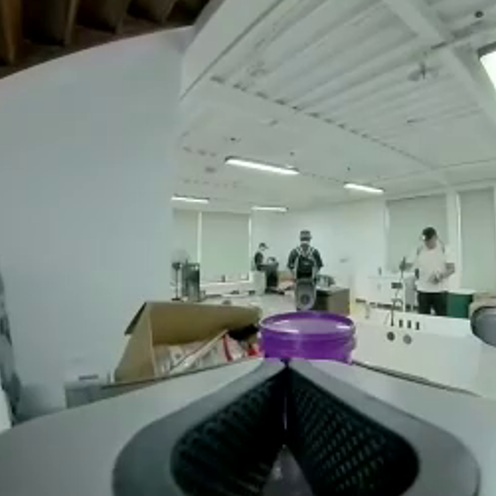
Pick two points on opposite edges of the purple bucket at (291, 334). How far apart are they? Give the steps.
True size ≈ 14.4 cm
Opposite edges: (261, 333), (353, 339)
Apparent size = √((353 − 261)² + (339 − 333)²) = 92 px
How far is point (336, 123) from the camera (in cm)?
338.4
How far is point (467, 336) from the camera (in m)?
2.571
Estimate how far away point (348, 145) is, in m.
3.966
